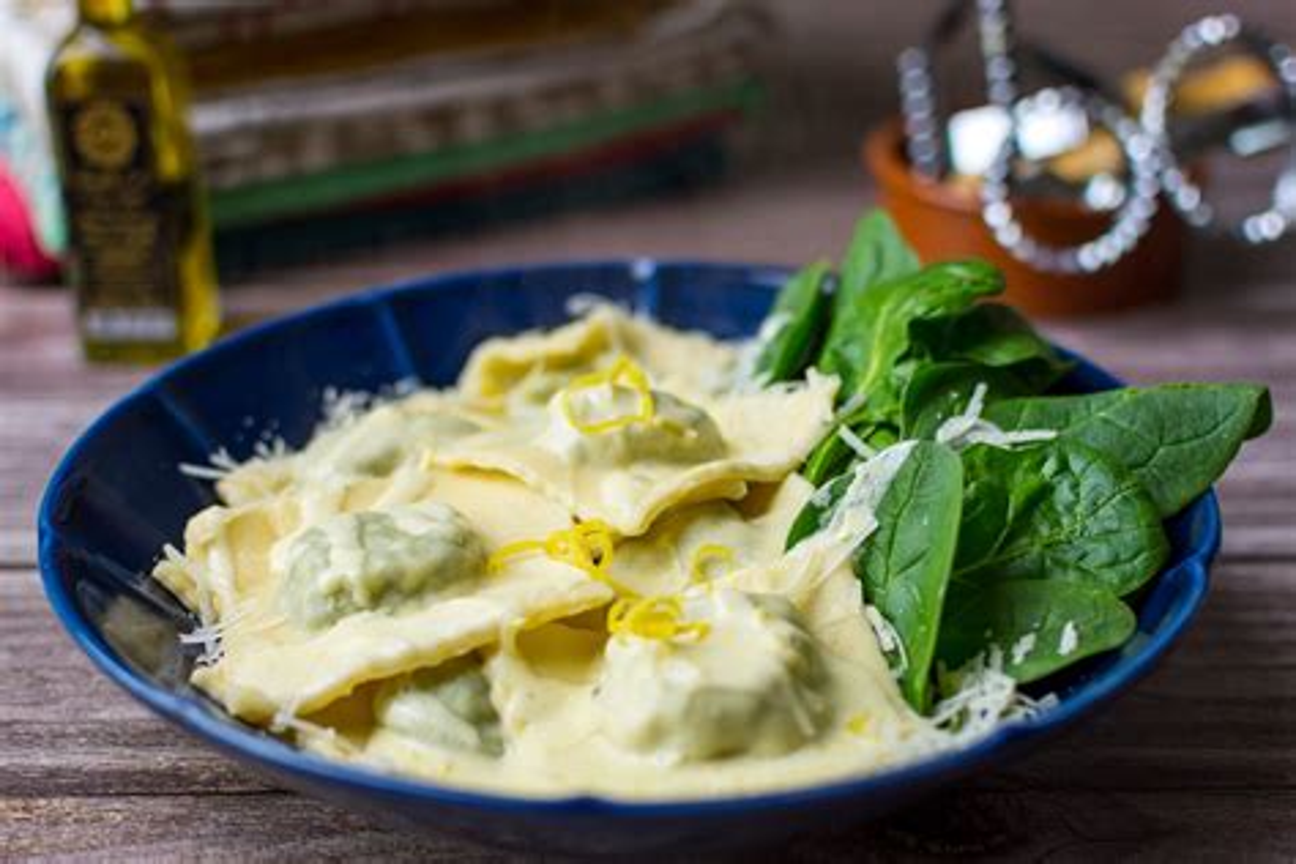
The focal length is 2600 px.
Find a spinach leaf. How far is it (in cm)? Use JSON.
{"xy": [1155, 430], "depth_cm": 53.8}
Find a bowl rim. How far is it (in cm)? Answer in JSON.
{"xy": [602, 807], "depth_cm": 44.5}
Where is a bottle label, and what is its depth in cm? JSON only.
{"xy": [121, 222], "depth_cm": 72.0}
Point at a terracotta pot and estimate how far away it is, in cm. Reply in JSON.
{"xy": [1043, 220], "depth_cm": 74.7}
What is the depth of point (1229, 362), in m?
0.740
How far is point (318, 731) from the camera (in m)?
0.486
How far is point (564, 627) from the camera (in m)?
0.511
